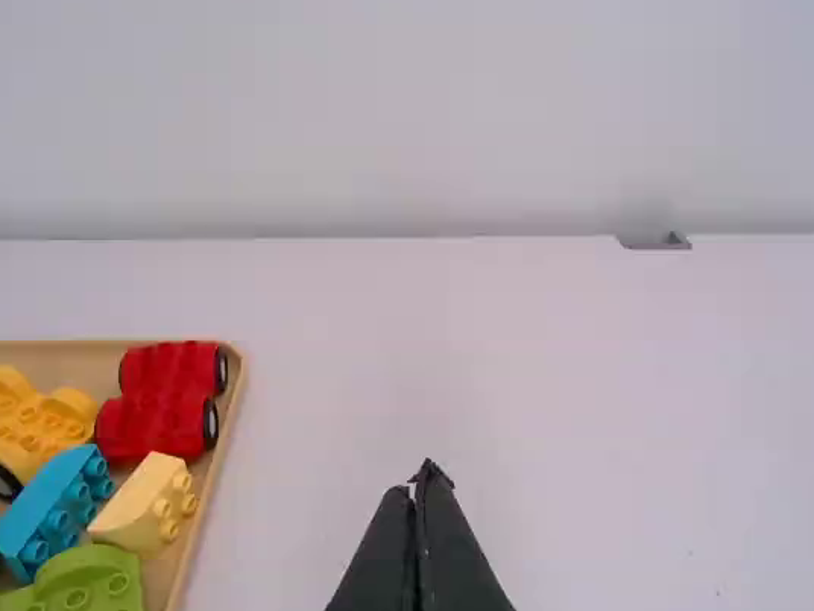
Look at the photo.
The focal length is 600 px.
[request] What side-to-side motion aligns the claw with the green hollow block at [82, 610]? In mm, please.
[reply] Left: 136 mm
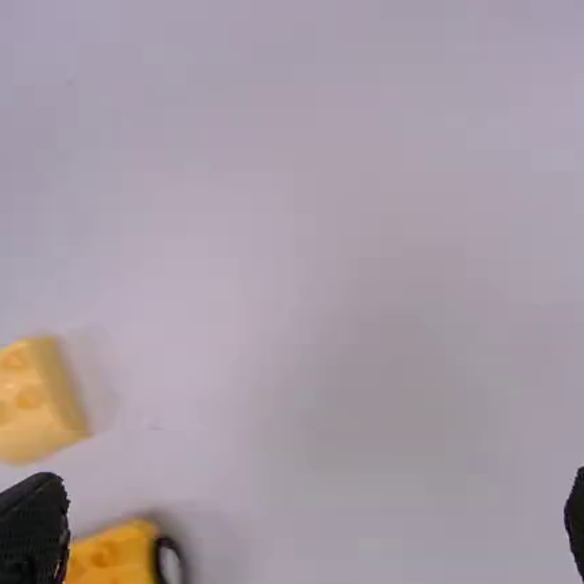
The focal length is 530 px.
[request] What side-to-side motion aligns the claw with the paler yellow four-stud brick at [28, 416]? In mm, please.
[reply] Left: 120 mm
